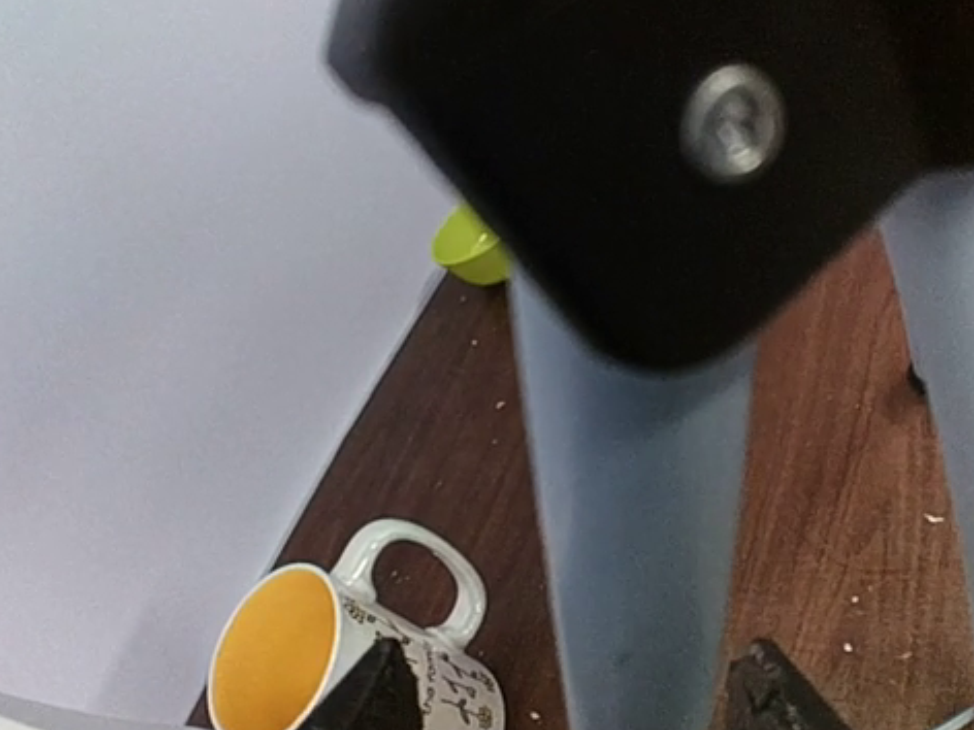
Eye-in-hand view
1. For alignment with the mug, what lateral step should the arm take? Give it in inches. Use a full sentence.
Lining my fingers up with the mug takes a sideways move of 5 inches to the left.
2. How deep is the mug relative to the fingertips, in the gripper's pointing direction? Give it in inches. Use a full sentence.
The forward distance from the fingertips along the approach axis to the mug is 5 inches.
